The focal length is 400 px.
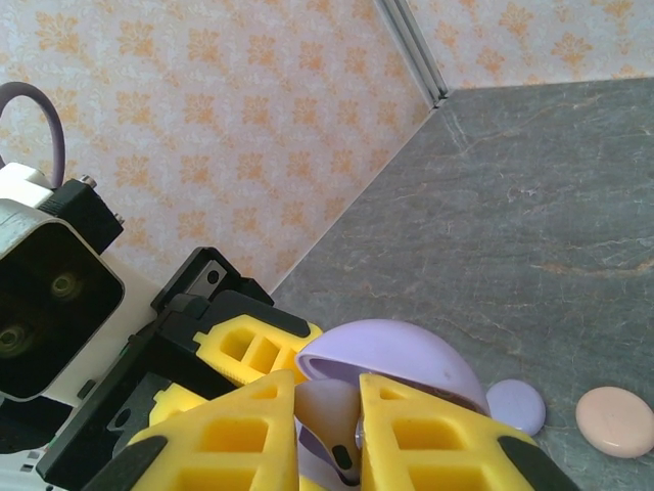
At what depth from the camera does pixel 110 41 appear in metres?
0.55

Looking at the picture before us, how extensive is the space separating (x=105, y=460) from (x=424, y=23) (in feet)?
2.72

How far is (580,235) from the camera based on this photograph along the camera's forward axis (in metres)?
0.42

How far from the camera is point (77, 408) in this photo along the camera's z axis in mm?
138

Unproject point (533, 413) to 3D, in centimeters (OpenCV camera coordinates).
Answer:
(16.5, 14.0, 32.3)

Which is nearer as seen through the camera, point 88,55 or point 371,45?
point 88,55

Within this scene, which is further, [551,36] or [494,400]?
[551,36]

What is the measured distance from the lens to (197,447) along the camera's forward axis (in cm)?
6.3

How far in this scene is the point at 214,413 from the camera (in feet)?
0.23

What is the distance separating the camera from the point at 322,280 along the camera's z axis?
63.4cm

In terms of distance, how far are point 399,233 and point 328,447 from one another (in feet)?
1.72

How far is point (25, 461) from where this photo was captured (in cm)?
34.1

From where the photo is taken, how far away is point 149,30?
574mm

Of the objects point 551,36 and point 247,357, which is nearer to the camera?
point 247,357

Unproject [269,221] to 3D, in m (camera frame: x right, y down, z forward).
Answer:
(-0.116, -0.039, 0.750)

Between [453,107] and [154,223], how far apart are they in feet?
1.87

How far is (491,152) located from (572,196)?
16.5 centimetres
